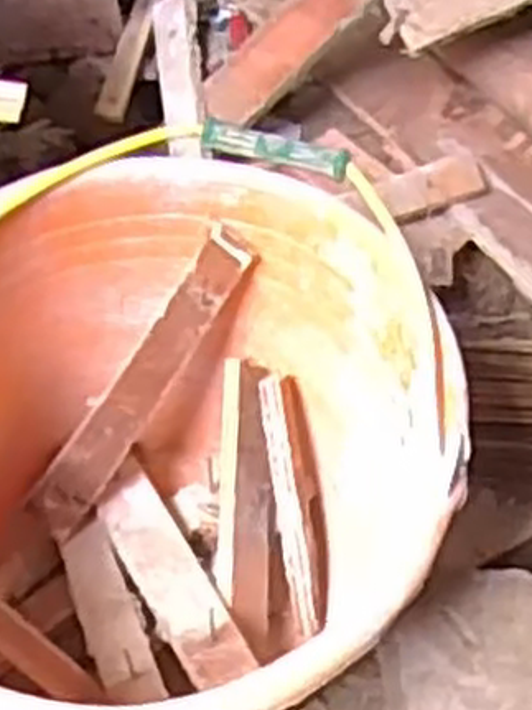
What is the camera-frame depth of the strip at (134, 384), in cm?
67.3
